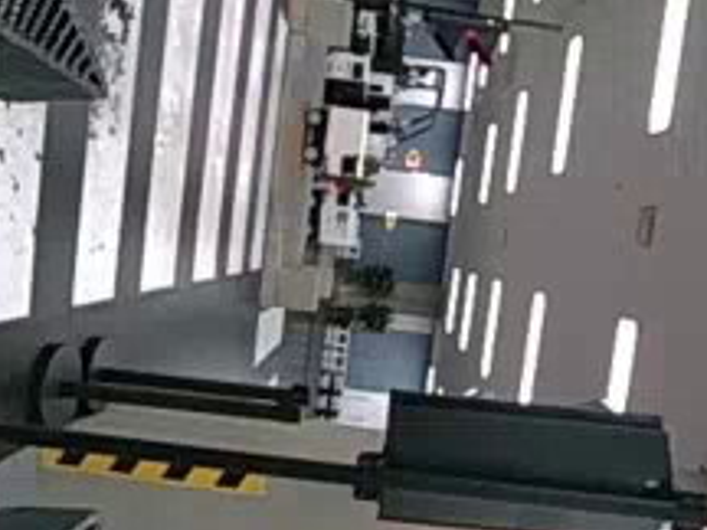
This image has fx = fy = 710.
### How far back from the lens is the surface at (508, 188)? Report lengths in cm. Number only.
878.4

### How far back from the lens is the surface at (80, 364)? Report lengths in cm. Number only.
272.5

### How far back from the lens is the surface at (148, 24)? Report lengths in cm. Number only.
303.8

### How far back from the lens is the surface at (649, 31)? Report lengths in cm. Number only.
481.6

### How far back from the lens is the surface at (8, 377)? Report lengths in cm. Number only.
219.0

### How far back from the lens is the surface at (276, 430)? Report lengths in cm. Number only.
285.2

